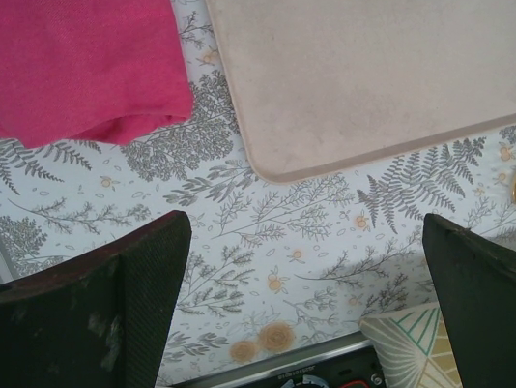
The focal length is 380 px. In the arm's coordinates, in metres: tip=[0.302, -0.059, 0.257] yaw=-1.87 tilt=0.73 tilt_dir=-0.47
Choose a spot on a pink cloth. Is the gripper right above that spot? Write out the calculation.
Pink cloth: pixel (83, 36)
Going straight down, the gripper lands at: (273, 154)
Offset right in the picture ≈ -0.156 m
Offset up in the picture ≈ 0.105 m
Picture right, in the arm's axes = (cos(yaw), sin(yaw)) = (cos(-1.87), sin(-1.87)) = (-0.295, -0.956)
Picture up, in the arm's axes = (-sin(yaw), cos(yaw)) = (0.956, -0.295)
Move = offset right × picture right + offset up × picture up = -0.156 × (-0.295, -0.956) + 0.105 × (0.956, -0.295) = (0.146, 0.118) m
New position = tip + move = (0.302, -0.059) + (0.146, 0.118) = (0.448, 0.059) m
Length of the move = √(0.146² + 0.118²) = 0.188 m
Lined up (within 0.02 m)? 0.188 ≥ 0.02, so no
